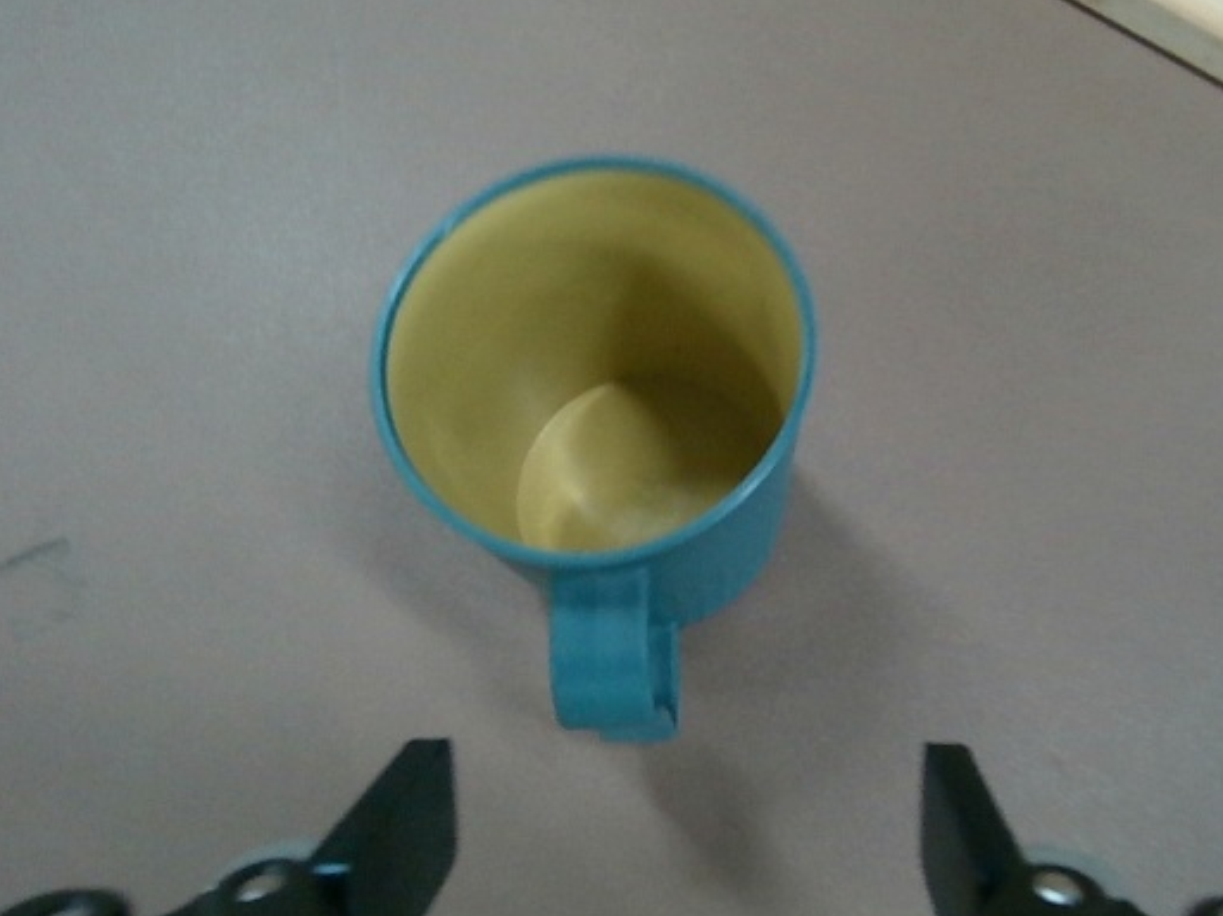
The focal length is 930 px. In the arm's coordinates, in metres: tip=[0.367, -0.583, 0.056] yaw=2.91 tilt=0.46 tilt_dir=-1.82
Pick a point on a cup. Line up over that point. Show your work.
Cup: at (598, 341)
Going straight down, the gripper lands at: (704, 809)
Gap right in the picture ≈ -0.026 m
Gap up in the picture ≈ 0.114 m
Picture right, in the arm's axes = (cos(yaw), sin(yaw)) = (cos(2.91), sin(2.91)) = (-0.973, 0.230)
Picture up, in the arm's axes = (-sin(yaw), cos(yaw)) = (-0.230, -0.973)
Move = gap right × picture right + gap up × picture up = -0.026 × (-0.973, 0.230) + 0.114 × (-0.230, -0.973) = (-0.001, -0.117) m
New position = tip + move = (0.367, -0.583) + (-0.001, -0.117) = (0.366, -0.700) m
Length of the move = √((-0.001)² + (-0.117)²) = 0.117 m
Lined up before moving (within 0.02 m)? 0.117 ≥ 0.02, so no
